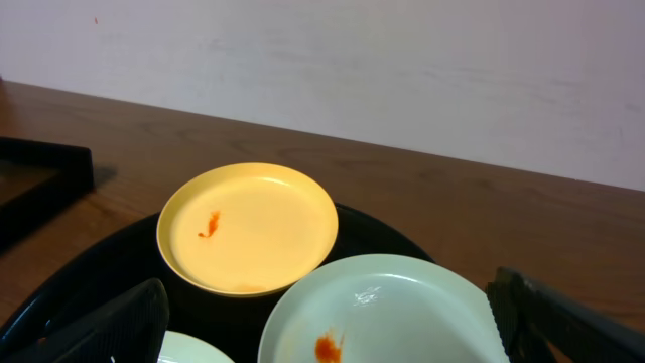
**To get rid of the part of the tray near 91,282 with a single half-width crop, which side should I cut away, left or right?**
Left.

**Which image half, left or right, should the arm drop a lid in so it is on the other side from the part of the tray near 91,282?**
Right.

